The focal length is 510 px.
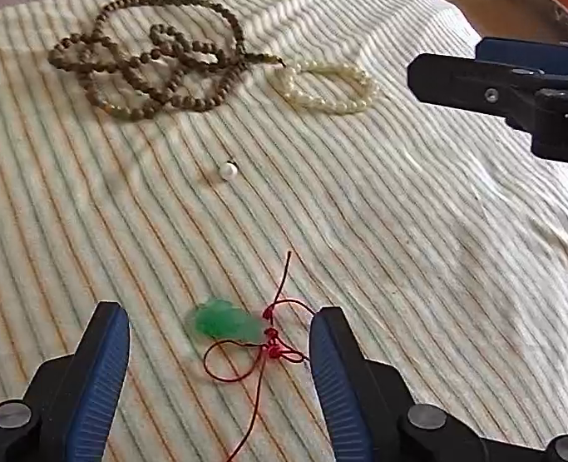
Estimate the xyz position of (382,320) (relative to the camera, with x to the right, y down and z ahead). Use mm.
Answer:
(46, 41, 234)

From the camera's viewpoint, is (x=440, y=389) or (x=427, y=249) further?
(x=427, y=249)

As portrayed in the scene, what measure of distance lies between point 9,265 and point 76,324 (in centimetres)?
3.9

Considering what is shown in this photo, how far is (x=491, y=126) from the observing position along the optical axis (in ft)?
1.171

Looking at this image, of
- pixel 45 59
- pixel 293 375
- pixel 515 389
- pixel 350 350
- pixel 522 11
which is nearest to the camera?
pixel 350 350

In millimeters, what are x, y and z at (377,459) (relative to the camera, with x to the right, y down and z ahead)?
(15, 35, 72)

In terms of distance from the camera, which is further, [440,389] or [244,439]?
[440,389]

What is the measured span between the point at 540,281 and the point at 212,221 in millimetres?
193

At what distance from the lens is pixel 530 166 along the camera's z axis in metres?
0.342

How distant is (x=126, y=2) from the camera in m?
0.311

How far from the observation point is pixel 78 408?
8.0 centimetres

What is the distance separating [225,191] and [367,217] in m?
0.076

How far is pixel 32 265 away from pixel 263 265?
101mm

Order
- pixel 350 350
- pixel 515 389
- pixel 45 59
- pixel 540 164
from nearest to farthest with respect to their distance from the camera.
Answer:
pixel 350 350
pixel 515 389
pixel 45 59
pixel 540 164

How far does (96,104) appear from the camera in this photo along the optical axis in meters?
0.249

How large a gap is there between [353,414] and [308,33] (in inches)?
12.49

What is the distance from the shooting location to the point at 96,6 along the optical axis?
0.306m

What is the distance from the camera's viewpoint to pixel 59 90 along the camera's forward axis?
0.253 m

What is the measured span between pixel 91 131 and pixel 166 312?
0.346 ft

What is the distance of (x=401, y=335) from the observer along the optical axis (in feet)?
0.761

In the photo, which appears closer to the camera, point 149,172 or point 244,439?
point 244,439

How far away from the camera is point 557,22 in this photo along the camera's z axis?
1.432 metres

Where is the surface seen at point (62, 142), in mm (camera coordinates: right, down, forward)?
(-109, -43, 234)
